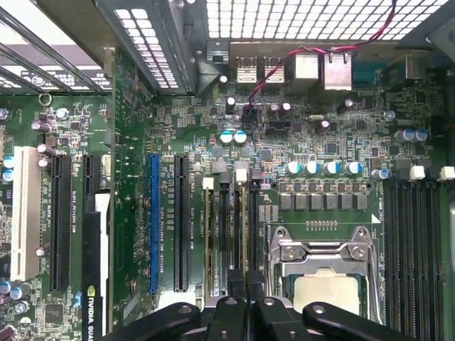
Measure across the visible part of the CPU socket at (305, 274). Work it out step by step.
True size ≈ 7.8 cm
Opposite edges: (266, 274), (378, 274)
Size in pixels = 378 - 266 = 112 px
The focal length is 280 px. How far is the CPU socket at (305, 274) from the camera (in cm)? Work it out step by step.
Distance = focal length · true size / size in pixels = 280 · 7.8 / 112 = 19.5 cm
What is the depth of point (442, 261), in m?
0.193
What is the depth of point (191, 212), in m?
0.193
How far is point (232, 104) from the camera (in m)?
0.185
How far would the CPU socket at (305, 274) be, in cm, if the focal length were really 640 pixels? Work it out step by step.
Distance = focal length · true size / size in pixels = 640 · 7.8 / 112 = 44.6 cm
